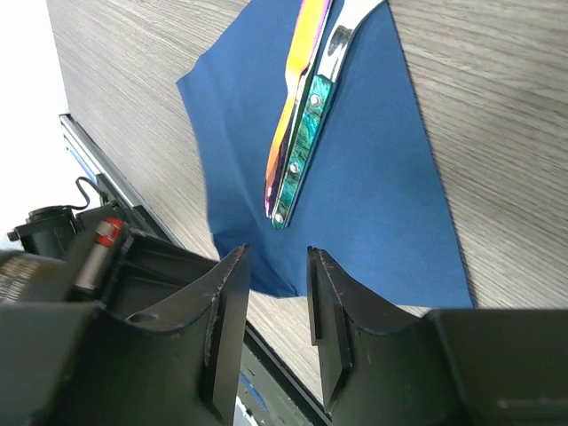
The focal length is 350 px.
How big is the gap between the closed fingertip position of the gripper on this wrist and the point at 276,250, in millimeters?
125

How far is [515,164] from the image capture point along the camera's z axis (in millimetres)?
136

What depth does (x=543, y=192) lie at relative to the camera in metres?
0.13

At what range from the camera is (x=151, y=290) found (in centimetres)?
22.2

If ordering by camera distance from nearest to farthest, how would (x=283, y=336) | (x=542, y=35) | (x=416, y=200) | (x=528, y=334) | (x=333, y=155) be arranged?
(x=528, y=334) → (x=542, y=35) → (x=416, y=200) → (x=333, y=155) → (x=283, y=336)

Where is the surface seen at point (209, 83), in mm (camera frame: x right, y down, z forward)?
(-59, -101, 271)

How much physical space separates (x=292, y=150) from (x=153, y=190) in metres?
0.28

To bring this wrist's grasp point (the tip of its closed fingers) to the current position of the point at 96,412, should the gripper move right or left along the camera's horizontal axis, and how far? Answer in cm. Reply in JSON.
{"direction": "left", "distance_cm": 1.7}

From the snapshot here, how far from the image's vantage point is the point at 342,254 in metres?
0.22

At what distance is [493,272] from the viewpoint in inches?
6.15

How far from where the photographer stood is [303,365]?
0.993 ft

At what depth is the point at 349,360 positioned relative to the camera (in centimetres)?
6.0

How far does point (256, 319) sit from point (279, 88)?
22.5 cm

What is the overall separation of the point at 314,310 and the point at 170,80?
0.902ft

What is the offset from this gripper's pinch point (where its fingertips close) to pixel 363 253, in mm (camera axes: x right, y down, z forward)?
(50, 7, 60)

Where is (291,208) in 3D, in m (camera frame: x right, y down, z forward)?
(0.004, -0.003, 0.239)

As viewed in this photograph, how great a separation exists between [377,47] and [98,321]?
166mm

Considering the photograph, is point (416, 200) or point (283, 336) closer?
point (416, 200)

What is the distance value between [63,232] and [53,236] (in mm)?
13

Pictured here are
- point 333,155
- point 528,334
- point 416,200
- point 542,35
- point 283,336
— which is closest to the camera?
point 528,334

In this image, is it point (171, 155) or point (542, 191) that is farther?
point (171, 155)

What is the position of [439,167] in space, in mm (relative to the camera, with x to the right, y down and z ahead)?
(71, -21, 160)

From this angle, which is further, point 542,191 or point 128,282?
point 128,282

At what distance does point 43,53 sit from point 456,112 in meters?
0.72

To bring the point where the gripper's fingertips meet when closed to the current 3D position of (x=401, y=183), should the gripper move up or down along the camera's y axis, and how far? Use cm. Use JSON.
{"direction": "up", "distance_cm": 3.3}

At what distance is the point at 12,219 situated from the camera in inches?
29.52

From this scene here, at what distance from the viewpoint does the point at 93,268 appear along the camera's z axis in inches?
7.69
